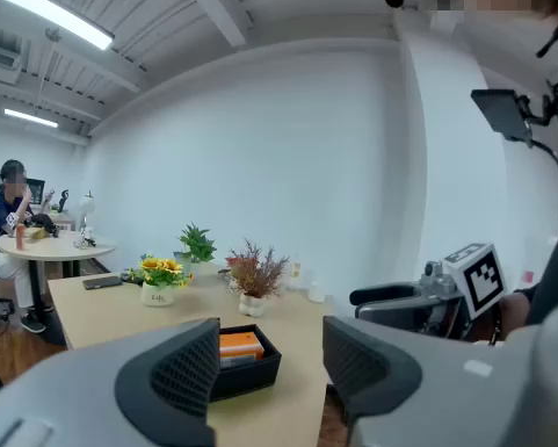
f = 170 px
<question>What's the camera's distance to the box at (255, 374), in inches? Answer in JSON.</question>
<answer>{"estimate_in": 10.8}</answer>
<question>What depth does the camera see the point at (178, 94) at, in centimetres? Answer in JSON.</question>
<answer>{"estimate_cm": 175.5}</answer>
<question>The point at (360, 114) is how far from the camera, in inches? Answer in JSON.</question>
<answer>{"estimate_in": 41.7}</answer>
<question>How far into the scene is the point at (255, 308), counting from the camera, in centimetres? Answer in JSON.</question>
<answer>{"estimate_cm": 60.2}</answer>
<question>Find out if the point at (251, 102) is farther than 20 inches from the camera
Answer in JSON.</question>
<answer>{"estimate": true}</answer>
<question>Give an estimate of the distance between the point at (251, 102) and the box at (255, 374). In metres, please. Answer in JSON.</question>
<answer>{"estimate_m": 1.738}</answer>
